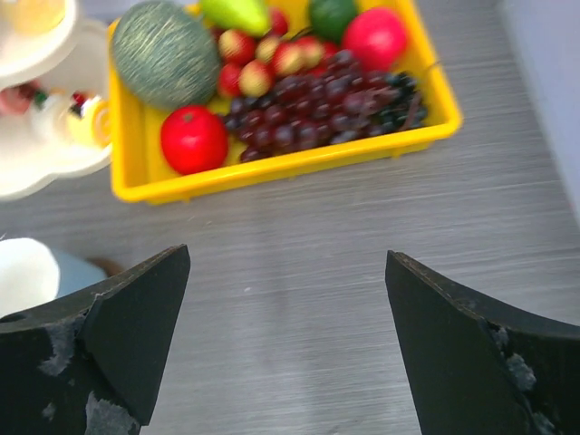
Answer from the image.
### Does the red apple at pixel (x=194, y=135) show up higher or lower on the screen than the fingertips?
The red apple at pixel (x=194, y=135) is higher in the picture.

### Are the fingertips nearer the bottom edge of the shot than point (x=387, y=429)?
No.

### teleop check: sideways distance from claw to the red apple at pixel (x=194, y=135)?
Measured sideways from the fingers, the position of the red apple at pixel (x=194, y=135) is 10 cm left.

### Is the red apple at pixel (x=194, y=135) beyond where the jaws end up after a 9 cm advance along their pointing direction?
yes

